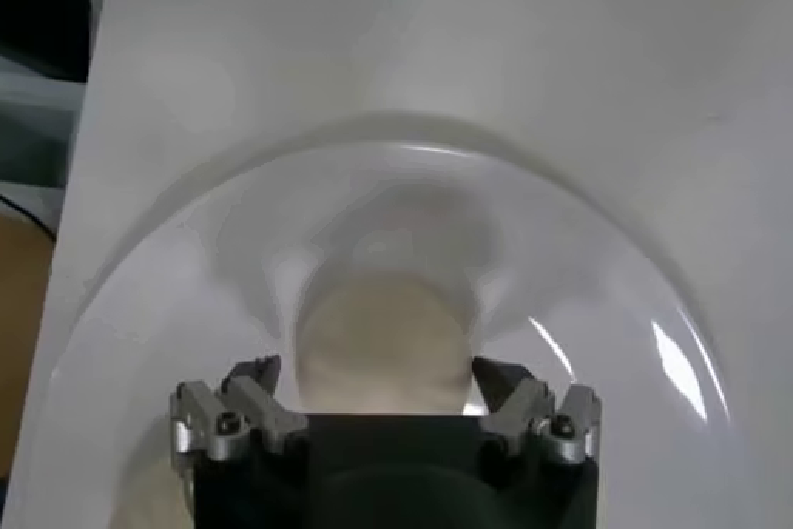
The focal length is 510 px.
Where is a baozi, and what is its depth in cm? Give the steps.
Pixel: (386, 340)
Opposite edges: (296, 343), (469, 343)
Size in pixels = 469 - 296 = 173 px
Physical size ≈ 8.3 cm
Depth = focal length · physical size / size in pixels = 510 · 8.3 / 173 = 24.5 cm
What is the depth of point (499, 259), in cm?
24.7
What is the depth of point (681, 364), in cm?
23.8
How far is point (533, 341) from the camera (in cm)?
24.8
